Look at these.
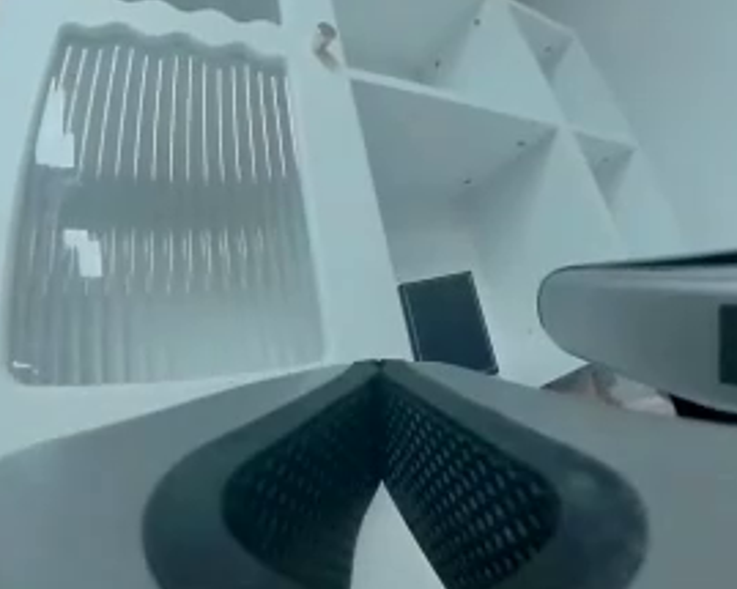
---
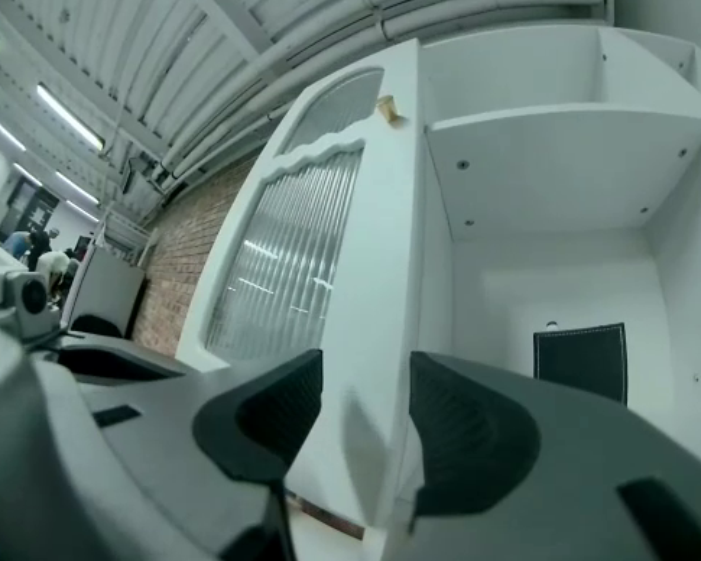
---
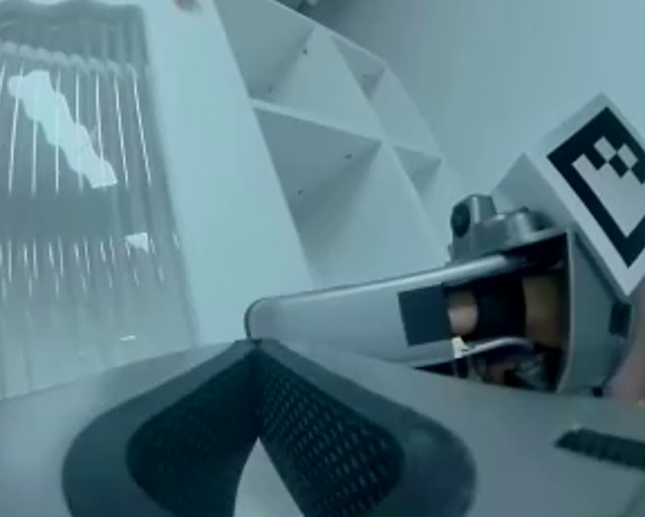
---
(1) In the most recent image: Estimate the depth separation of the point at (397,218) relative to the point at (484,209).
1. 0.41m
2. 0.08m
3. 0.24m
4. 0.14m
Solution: 1
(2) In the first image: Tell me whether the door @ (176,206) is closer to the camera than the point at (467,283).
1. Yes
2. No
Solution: 1
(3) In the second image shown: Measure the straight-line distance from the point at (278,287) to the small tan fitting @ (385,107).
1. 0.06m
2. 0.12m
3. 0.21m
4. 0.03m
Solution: 3
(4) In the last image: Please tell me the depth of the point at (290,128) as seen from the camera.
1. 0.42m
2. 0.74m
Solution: 1
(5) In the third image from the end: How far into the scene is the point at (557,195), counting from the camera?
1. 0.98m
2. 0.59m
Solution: 2
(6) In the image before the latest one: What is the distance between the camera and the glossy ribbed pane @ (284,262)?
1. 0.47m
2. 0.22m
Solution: 2
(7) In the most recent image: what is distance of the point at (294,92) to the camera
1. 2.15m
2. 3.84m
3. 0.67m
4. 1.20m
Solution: 3
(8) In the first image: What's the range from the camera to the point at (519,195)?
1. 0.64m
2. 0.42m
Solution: 1
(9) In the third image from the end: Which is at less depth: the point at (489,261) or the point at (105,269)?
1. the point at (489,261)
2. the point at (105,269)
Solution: 2
